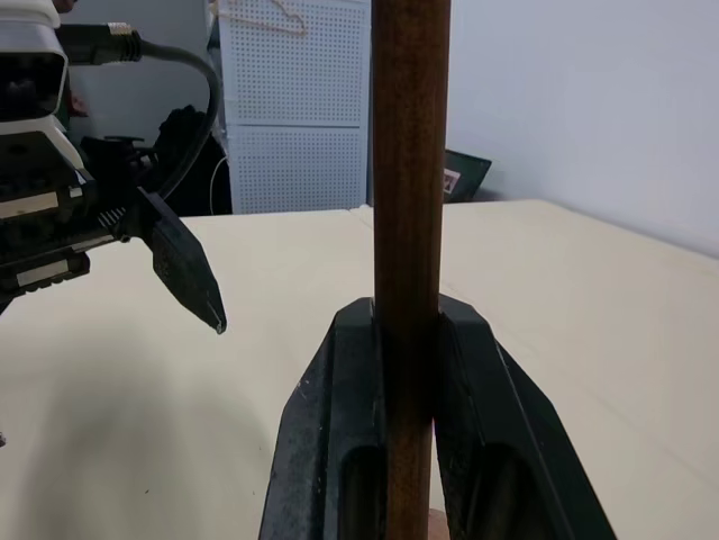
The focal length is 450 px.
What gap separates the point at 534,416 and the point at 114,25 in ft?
0.632

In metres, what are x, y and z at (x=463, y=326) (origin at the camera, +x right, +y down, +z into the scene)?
(0.019, 0.010, 0.077)

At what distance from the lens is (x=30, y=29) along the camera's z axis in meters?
0.137

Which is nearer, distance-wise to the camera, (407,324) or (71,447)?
(407,324)

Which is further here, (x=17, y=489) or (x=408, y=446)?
(x=17, y=489)

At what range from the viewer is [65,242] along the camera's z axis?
0.562 ft

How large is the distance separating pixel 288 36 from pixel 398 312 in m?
1.055

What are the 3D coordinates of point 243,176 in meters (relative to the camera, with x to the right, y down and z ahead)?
(-0.268, -0.226, 1.072)

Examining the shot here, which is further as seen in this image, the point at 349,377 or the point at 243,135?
the point at 243,135

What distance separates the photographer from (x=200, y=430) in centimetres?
23.5

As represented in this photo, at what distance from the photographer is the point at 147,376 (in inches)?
10.78

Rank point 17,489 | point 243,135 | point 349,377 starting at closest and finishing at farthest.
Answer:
point 349,377 → point 17,489 → point 243,135

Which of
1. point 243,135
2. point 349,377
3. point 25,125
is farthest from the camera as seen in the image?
point 243,135

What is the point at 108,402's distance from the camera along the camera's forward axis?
0.252 metres

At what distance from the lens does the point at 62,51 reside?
0.142 m

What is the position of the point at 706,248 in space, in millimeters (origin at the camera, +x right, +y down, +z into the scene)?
(450, -27, 558)

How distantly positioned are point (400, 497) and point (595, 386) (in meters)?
0.241

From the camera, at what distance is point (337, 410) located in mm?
63

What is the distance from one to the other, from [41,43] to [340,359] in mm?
144

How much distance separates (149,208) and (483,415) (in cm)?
16.1

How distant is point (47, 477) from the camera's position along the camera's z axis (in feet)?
0.674

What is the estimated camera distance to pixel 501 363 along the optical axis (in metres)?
0.070
